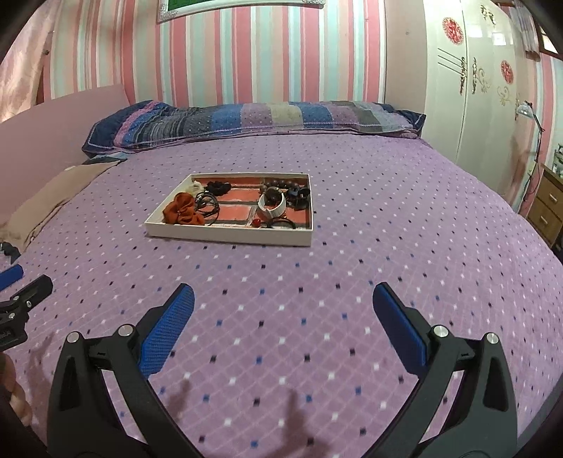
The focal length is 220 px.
**How far is the spot at x=377, y=80 from me, looking through this camera?
a) 28 inches
b) 55 inches**
b

**Tell me the distance from the viewpoint to the spot at x=342, y=137.
a) 40 inches
b) 19 inches
c) 9 inches**
a

**What's the depth of the spot at x=216, y=47 in this frame?
a) 20 inches
b) 76 inches
c) 31 inches
d) 48 inches**
d

